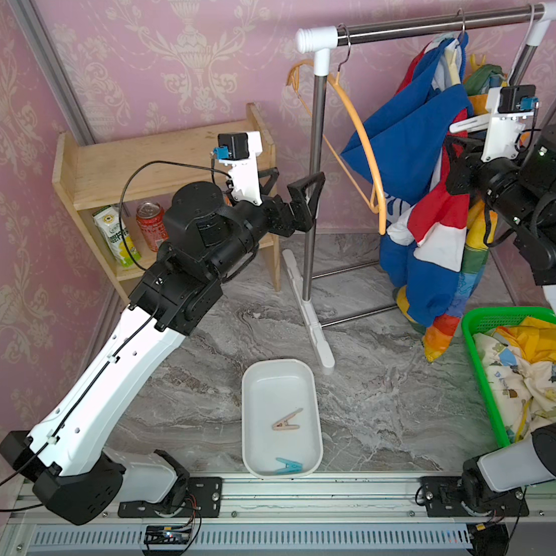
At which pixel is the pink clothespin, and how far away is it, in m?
(282, 424), 0.838 m
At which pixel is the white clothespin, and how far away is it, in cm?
(256, 421), 85.2 cm
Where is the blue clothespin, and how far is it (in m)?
(289, 467), 0.788 m
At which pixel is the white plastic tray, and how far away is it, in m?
(282, 416), 0.852 m
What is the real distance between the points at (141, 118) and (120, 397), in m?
0.791
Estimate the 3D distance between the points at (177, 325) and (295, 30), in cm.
40.6
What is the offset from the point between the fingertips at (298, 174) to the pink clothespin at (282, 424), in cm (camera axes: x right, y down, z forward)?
-2.9, 49.5, 27.6
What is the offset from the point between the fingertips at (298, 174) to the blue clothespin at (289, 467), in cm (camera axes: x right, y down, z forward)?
-1.3, 56.4, 22.6
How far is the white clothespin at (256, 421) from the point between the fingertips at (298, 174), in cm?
57.8
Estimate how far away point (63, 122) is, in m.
0.919
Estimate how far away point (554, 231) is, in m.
0.412
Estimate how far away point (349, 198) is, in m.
1.161
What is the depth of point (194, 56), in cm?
84.7
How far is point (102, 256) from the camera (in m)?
0.784
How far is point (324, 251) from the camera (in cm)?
118.0
